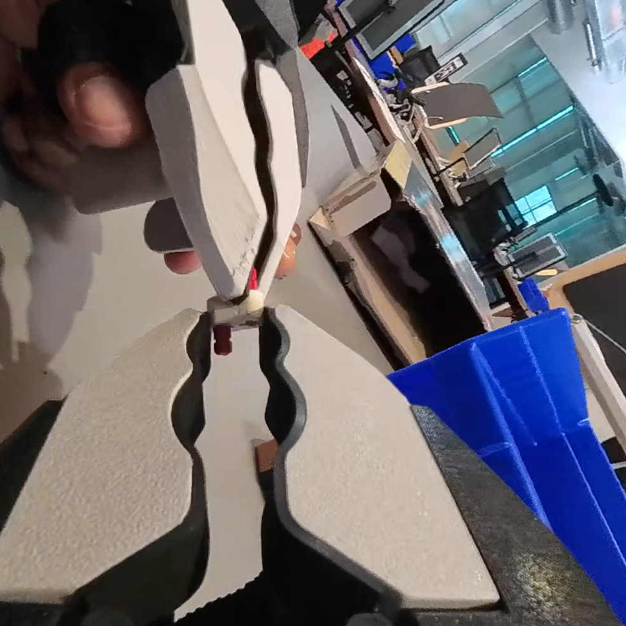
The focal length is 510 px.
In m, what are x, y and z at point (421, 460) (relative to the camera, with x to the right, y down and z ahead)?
(0.017, 0.025, 0.086)

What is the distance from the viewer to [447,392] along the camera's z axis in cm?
31.0

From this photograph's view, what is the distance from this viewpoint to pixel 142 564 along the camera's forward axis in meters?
0.062

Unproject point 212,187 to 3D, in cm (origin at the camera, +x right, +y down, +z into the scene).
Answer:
(-2.6, -3.1, 12.6)

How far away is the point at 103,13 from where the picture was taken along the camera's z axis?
0.450ft

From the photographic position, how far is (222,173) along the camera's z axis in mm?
128

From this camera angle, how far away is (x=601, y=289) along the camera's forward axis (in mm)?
695

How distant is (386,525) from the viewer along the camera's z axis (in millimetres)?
73

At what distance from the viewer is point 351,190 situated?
552mm

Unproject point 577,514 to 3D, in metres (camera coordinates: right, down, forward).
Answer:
(0.237, 0.188, 0.498)

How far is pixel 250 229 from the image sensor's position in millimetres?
132

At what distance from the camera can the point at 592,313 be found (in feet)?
2.245
